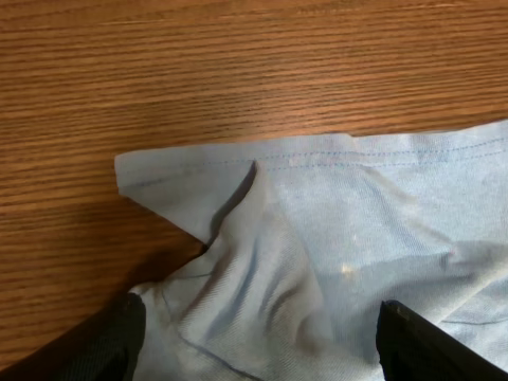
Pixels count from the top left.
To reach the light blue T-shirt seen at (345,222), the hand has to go right.
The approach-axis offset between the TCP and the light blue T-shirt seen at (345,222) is 75 mm.
